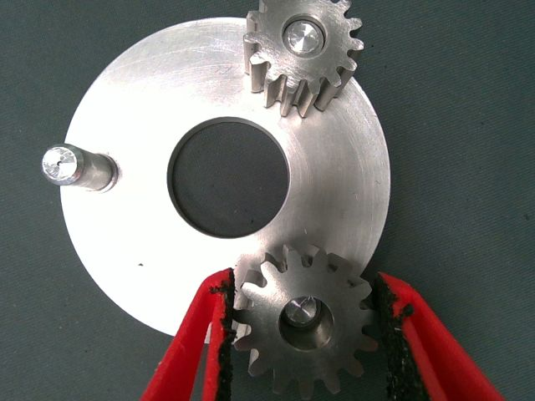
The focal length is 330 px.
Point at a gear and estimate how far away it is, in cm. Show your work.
Pixel: (307, 317)
Edges: (240, 322), (370, 322)
Span in the image = 370 - 240 = 130 px
Actual span: about 3.5 cm
Distance = focal length * actual span / span in the image = 330 * 3.5 / 130 = 8.9 cm
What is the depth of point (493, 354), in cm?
14.5
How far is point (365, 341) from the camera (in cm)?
8.7
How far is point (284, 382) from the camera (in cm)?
8.5
